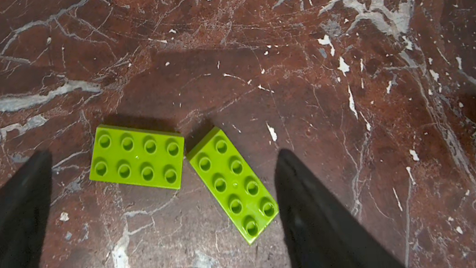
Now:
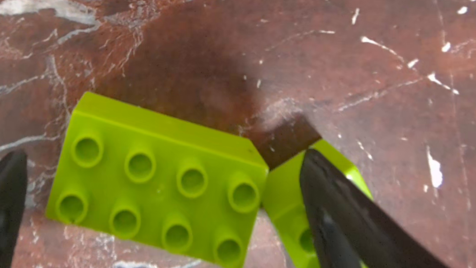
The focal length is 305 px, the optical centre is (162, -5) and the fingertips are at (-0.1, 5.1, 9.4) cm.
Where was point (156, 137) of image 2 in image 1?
[133, 131]
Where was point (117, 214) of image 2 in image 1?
[121, 169]
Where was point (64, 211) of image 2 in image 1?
[98, 172]
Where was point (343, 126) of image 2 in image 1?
[224, 118]
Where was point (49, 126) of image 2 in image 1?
[84, 145]
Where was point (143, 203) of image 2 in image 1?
[131, 161]
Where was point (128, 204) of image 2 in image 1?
[125, 163]
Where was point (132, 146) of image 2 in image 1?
[123, 137]
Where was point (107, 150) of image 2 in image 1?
[113, 141]
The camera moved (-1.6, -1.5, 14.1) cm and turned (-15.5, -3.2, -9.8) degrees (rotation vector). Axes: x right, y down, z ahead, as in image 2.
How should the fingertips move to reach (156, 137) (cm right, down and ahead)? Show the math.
Same point in image 1: (133, 131)
Lens distortion: small, but non-square pixels can throw off triangulation
Estimated depth ≈ 9.3 cm
Right of the camera ≈ -0.2 cm
Down from the camera ≈ 4.0 cm
Offset = (right, down, depth) − fingertips = (-0.2, 4.0, 9.3) − (-0.1, 5.1, 9.4) = (-0.1, -1.1, -0.1) cm
Between the fingers? maybe
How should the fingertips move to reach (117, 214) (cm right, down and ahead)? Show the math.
Same point in image 1: (121, 169)
Lens distortion: small
Corrected for the turn = (121, 169) rotated by (15.5, 3.2, 9.8) degrees = (122, 65)
Shift in y = 65 − 214 = -149 px
Pixels from centre = 65 − (-5) = 70 px
Depth = (focal length × move down − pixels from centre × move ahead) ÷ shift = (305 × (-1.5) − 70 × 14.1) ÷ (-149) = (-457.5 − 987) ÷ (-149) = -1444.5 ÷ (-149) = 9.7 cm
Right of the camera ≈ -1.4 cm
Down from the camera ≈ 6.5 cm
Offset = (right, down, depth) − fingertips = (-1.4, 6.5, 9.7) − (-0.1, 5.1, 9.4) = (-1.3, 1.4, 0.3) cm
Between the fingers? maybe
